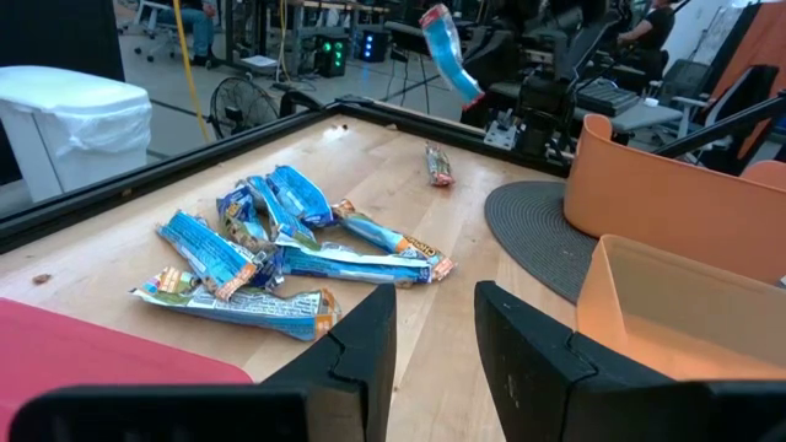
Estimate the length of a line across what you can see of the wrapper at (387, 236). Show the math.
Real span ≈ 12.7 cm
Edge pixels: (334, 206), (448, 272)
Apparent span = √((448 − 334)² + (272 − 206)²) = 132 px
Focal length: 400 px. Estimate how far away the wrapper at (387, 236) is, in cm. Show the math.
Depth = focal length × real span ÷ apparent span = 400 × 12.7 ÷ 132 = 38.5 cm
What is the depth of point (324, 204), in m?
0.380
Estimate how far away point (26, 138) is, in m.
1.216
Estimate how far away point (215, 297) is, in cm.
27.1
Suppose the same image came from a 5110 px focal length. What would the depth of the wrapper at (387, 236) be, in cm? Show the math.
Depth = focal length × real span ÷ apparent span = 5110 × 12.7 ÷ 132 = 491.6 cm
